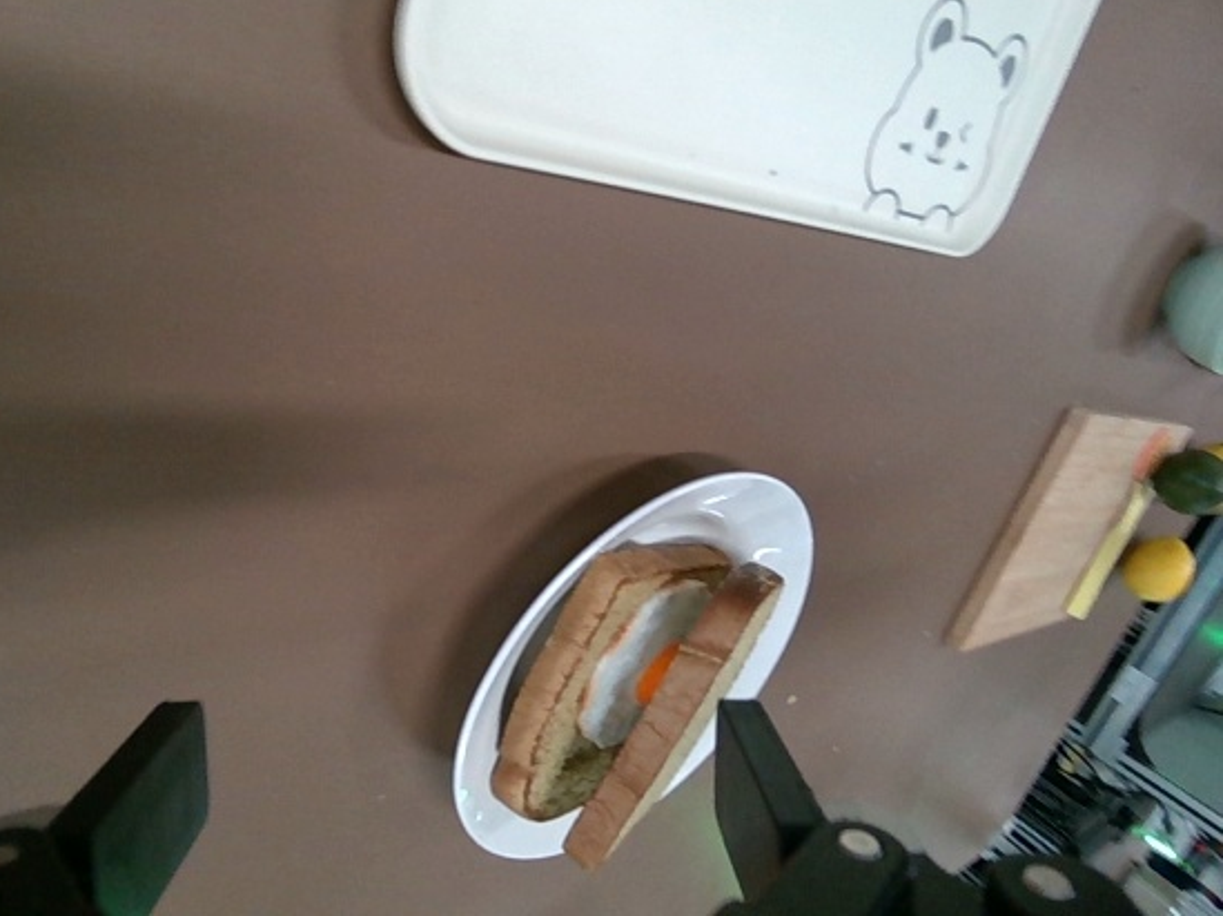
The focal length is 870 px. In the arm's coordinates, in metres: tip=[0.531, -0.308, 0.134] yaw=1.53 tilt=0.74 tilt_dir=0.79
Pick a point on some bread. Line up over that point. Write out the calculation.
Bread: at (716, 649)
Spot straight below the gripper: (228, 405)
Offset right in the picture ≈ 0.153 m
Offset up in the picture ≈ -0.141 m
Picture right, in the arm's axes = (cos(yaw), sin(yaw)) = (cos(1.53), sin(1.53)) = (0.041, 0.999)
Picture up, in the arm's axes = (-sin(yaw), cos(yaw)) = (-0.999, 0.041)
Move = offset right × picture right + offset up × picture up = 0.153 × (0.041, 0.999) + (-0.141) × (-0.999, 0.041) = (0.147, 0.147) m
Goal = tip + move = (0.531, -0.308) + (0.147, 0.147) = (0.678, -0.161) m
Distance to move = √(0.147² + 0.147²) = 0.208 m
Already lined up (within 0.02 m)? 0.208 ≥ 0.02, so no
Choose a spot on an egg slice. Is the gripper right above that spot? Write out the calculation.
Egg slice: at (660, 625)
Spot straight below the gripper: (228, 405)
Offset right in the picture ≈ 0.153 m
Offset up in the picture ≈ -0.155 m
Picture right, in the arm's axes = (cos(yaw), sin(yaw)) = (cos(1.53), sin(1.53)) = (0.041, 0.999)
Picture up, in the arm's axes = (-sin(yaw), cos(yaw)) = (-0.999, 0.041)
Move = offset right × picture right + offset up × picture up = 0.153 × (0.041, 0.999) + (-0.155) × (-0.999, 0.041) = (0.161, 0.146) m
Goal = tip + move = (0.531, -0.308) + (0.161, 0.146) = (0.692, -0.162) m
Distance to move = √(0.161² + 0.146²) = 0.217 m
Lined up (within 0.02 m)? 0.217 ≥ 0.02, so no
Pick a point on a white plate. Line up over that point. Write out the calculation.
White plate: at (740, 513)
Spot straight below the gripper: (228, 405)
Offset right in the picture ≈ 0.218 m
Offset up in the picture ≈ -0.134 m
Picture right, in the arm's axes = (cos(yaw), sin(yaw)) = (cos(1.53), sin(1.53)) = (0.041, 0.999)
Picture up, in the arm's axes = (-sin(yaw), cos(yaw)) = (-0.999, 0.041)
Move = offset right × picture right + offset up × picture up = 0.218 × (0.041, 0.999) + (-0.134) × (-0.999, 0.041) = (0.143, 0.212) m
Goal = tip + move = (0.531, -0.308) + (0.143, 0.212) = (0.674, -0.096) m
Distance to move = √(0.143² + 0.212²) = 0.256 m
Already lined up (within 0.02 m)? 0.256 ≥ 0.02, so no
